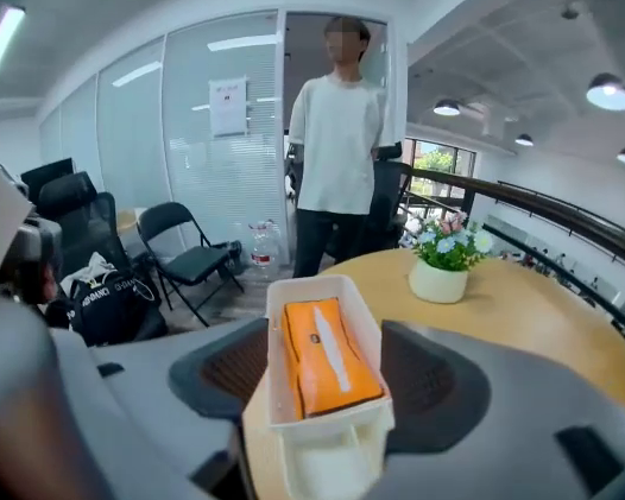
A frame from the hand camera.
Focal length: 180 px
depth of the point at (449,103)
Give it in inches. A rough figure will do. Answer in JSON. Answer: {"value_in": 71}
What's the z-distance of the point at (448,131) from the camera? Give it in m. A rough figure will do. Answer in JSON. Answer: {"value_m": 2.85}
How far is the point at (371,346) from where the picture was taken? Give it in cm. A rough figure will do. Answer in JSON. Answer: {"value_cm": 17}
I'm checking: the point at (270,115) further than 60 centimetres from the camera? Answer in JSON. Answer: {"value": true}
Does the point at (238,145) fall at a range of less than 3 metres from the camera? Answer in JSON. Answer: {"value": true}
